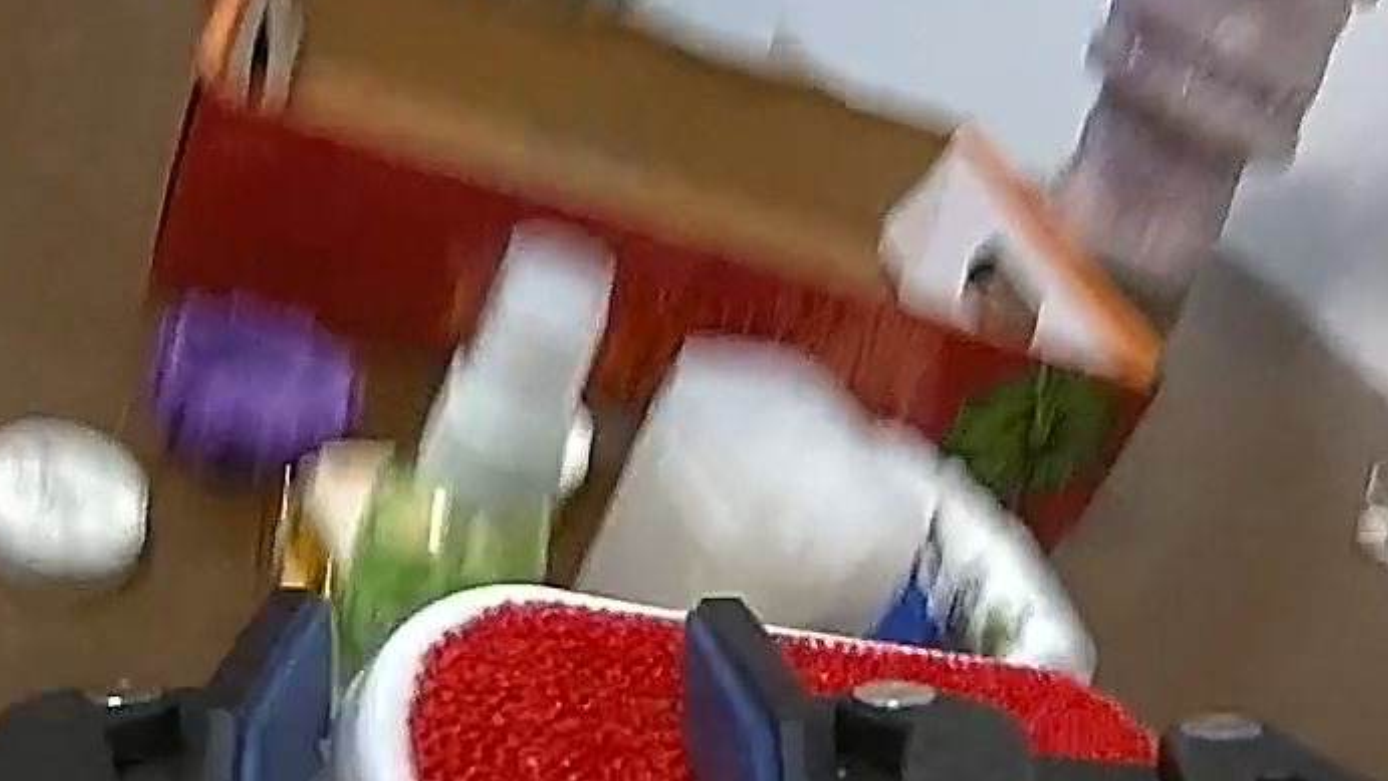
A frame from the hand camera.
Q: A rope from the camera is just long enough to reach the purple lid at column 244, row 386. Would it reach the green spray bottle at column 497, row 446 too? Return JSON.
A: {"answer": "yes"}
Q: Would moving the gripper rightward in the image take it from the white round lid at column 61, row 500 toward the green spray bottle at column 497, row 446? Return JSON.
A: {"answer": "yes"}
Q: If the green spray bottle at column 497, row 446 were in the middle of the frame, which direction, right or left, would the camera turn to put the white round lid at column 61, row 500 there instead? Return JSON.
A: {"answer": "left"}
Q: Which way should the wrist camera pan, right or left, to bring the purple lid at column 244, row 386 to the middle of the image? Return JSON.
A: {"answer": "left"}
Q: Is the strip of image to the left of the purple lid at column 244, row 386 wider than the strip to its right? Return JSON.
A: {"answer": "no"}
